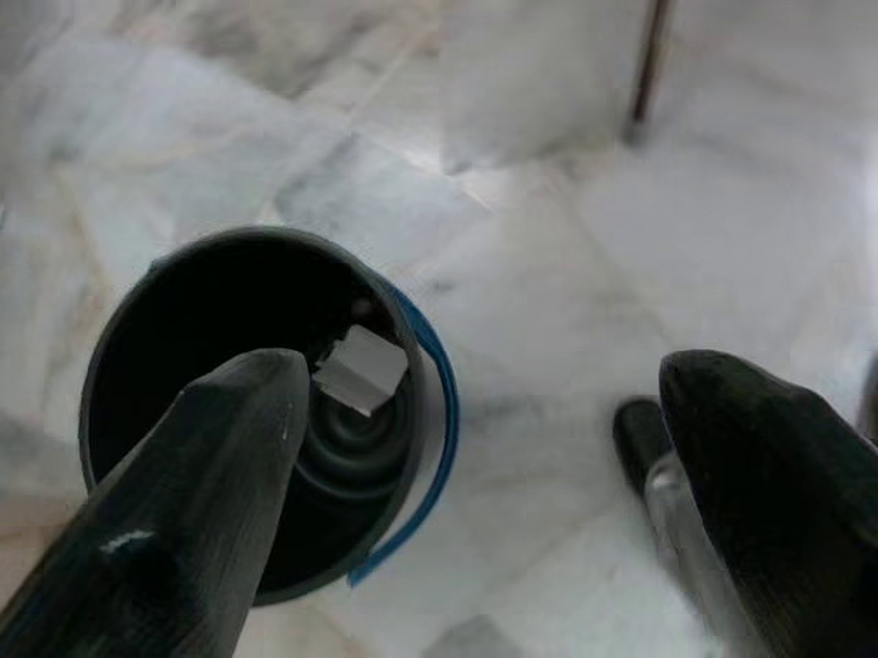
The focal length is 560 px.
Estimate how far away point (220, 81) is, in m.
0.843
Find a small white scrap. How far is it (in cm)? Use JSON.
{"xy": [362, 369], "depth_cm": 69.5}
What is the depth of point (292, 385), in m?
0.093
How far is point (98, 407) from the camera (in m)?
0.452
